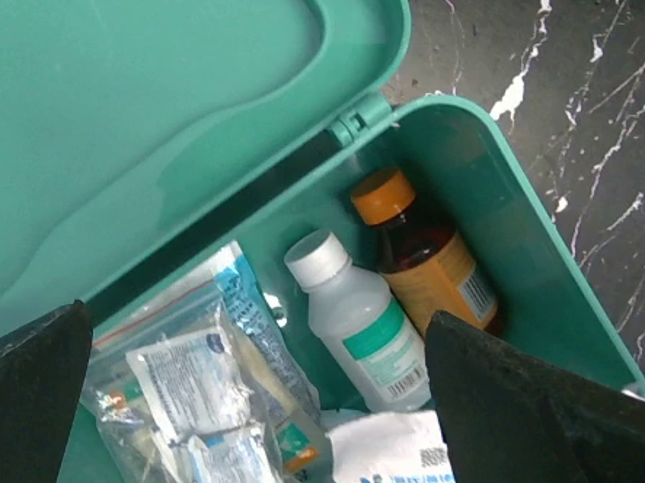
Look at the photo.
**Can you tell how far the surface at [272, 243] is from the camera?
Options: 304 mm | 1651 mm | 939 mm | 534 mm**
304 mm

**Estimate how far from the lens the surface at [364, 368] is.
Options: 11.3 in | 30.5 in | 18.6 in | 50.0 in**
11.3 in

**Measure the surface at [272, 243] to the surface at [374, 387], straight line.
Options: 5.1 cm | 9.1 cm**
9.1 cm

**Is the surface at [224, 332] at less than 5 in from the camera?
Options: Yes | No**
No

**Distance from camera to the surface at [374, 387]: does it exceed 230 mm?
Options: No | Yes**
Yes

